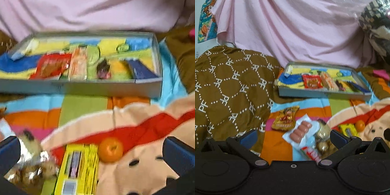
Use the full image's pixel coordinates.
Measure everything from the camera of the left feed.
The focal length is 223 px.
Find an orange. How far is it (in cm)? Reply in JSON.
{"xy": [111, 149], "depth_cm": 29.8}
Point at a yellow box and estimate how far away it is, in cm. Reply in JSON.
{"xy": [79, 172], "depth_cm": 27.4}
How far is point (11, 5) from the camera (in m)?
0.59
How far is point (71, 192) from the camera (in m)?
0.24
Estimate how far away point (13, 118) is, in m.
0.37
